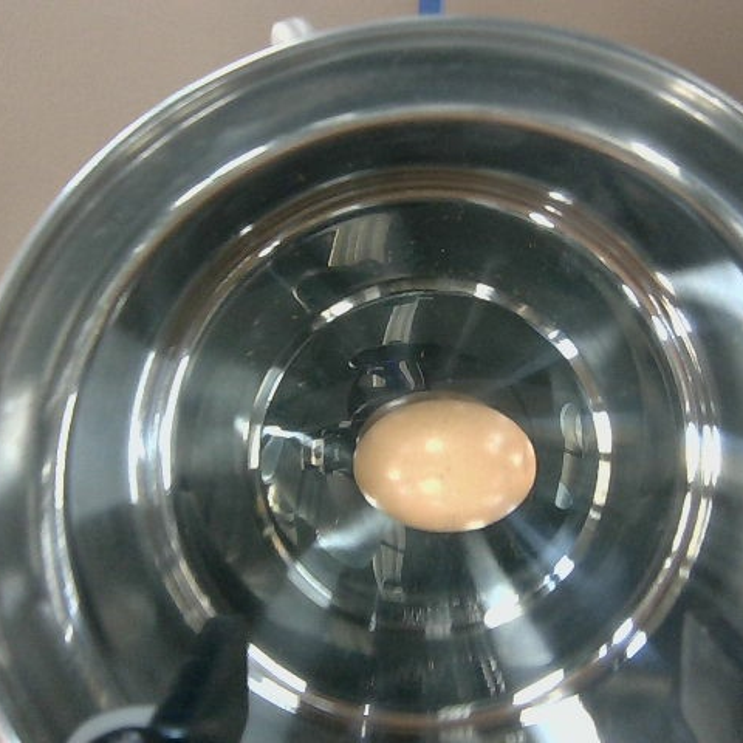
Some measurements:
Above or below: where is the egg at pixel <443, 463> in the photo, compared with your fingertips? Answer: above
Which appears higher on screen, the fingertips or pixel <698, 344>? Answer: pixel <698, 344>
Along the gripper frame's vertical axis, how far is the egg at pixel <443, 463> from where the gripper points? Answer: up: 2.3 centimetres
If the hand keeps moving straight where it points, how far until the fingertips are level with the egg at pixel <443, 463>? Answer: around 6.6 centimetres
